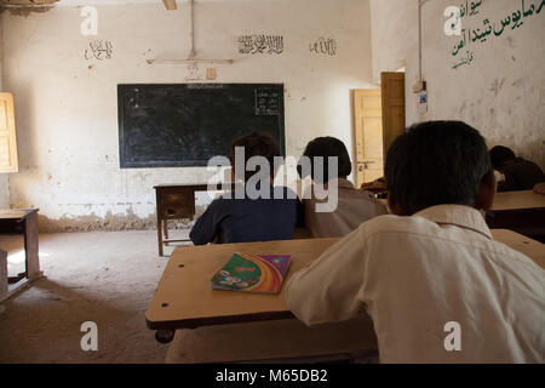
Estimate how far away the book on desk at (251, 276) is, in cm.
106.5
